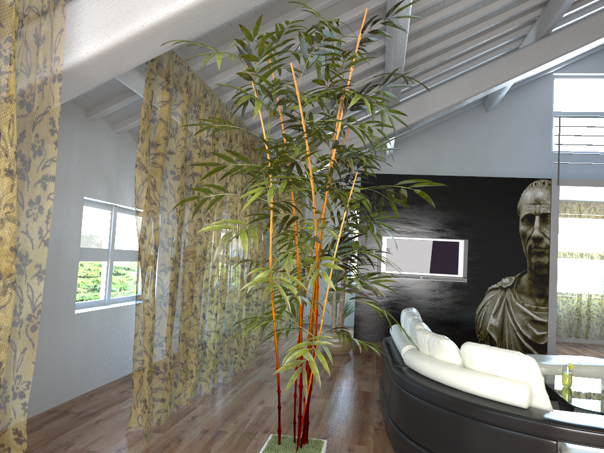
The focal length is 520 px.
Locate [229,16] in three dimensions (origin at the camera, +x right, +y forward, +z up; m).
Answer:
(-0.37, 2.66, 1.07)

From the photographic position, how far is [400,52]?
4993 millimetres

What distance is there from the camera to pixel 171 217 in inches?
286

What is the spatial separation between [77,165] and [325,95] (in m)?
2.45

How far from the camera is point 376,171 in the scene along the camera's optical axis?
9.89 m

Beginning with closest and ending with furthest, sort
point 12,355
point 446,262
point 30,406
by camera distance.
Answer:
point 30,406 → point 12,355 → point 446,262

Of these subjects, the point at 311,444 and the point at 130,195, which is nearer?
the point at 311,444

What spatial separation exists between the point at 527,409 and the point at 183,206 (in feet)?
29.9

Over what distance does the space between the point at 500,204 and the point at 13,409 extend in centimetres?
691

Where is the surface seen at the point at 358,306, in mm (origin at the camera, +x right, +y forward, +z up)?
(882, 8109, -1239)

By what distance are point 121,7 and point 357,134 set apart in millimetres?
1289

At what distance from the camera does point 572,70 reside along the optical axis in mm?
9499

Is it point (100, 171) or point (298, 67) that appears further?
point (298, 67)

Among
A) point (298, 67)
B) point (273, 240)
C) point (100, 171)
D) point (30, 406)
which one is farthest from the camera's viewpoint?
point (273, 240)

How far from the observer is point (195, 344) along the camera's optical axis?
10.6 metres

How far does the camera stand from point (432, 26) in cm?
541

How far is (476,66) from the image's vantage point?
7.47 metres

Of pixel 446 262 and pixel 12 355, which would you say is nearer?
pixel 12 355

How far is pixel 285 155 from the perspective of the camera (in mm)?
2370

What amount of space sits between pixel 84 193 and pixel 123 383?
177 centimetres

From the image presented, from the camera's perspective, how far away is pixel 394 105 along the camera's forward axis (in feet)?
21.8

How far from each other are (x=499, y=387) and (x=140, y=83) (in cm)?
292

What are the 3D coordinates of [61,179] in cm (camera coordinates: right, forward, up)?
(-178, 387, 35)
